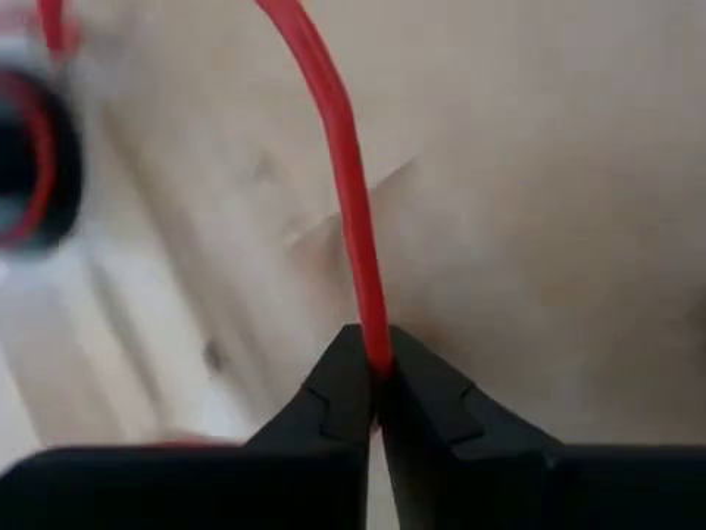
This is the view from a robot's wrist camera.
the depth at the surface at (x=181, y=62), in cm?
Approx. 13.3 cm

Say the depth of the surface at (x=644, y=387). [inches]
Approx. 3.8 in

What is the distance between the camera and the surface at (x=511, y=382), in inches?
Approx. 4.2 in

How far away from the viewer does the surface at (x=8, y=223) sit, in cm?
Approx. 15.0 cm

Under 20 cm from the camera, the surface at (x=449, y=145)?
Yes

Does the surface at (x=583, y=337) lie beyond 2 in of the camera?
Yes

